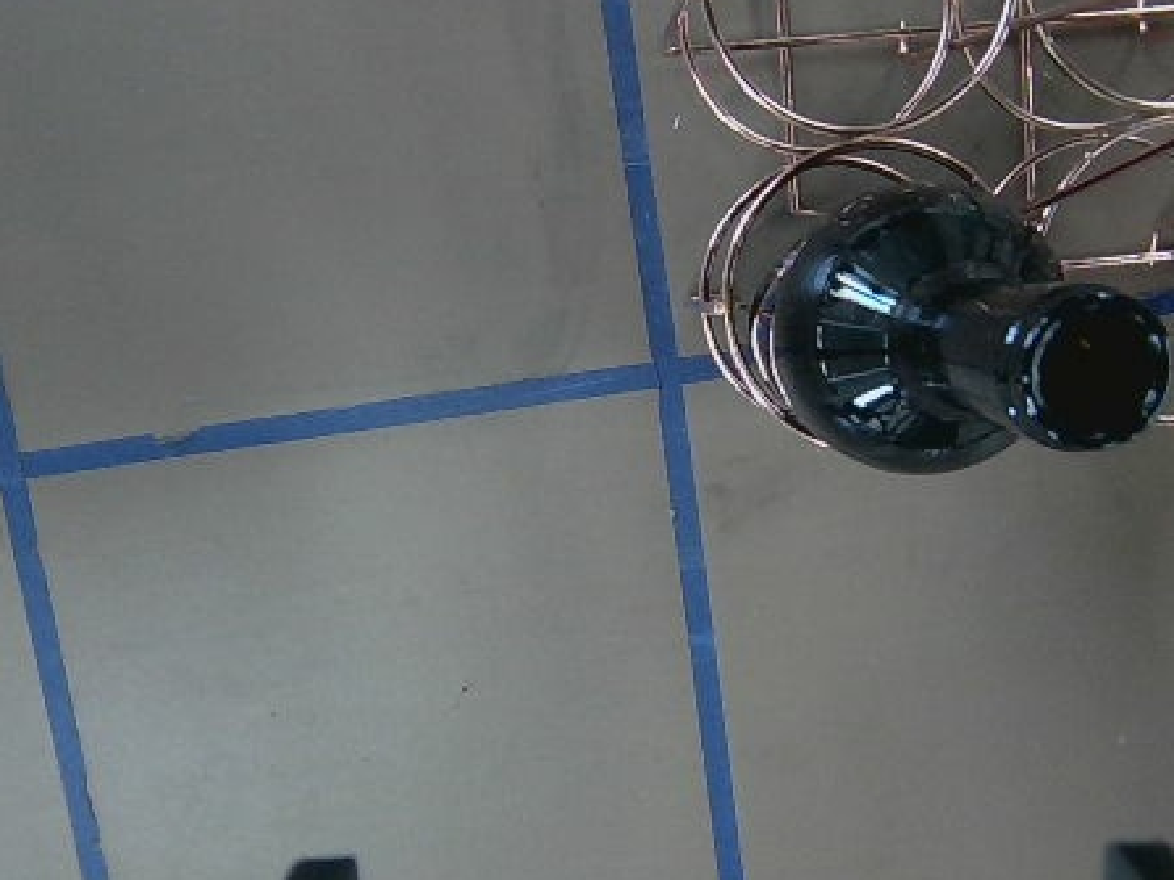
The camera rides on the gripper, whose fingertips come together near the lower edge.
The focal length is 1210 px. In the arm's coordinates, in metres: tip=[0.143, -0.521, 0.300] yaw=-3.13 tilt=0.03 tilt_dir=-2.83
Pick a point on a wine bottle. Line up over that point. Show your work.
Wine bottle: at (928, 337)
Where the gripper would land: (644, 517)
Offset right in the image ≈ 0.055 m
Offset up in the image ≈ 0.068 m
Image right, in the arm's axes = (cos(yaw), sin(yaw)) = (cos(-3.13), sin(-3.13)) = (-1.000, -0.012)
Image up, in the arm's axes = (-sin(yaw), cos(yaw)) = (0.012, -1.000)
Move = offset right × image right + offset up × image up = 0.055 × (-1.000, -0.012) + 0.068 × (0.012, -1.000) = (-0.054, -0.069) m
Goal = tip + move = (0.143, -0.521) + (-0.054, -0.069) = (0.089, -0.590) m
Length of the move = √((-0.054)² + (-0.069)²) = 0.088 m
Lined up before moving (within 0.02 m)? 0.088 ≥ 0.02, so no
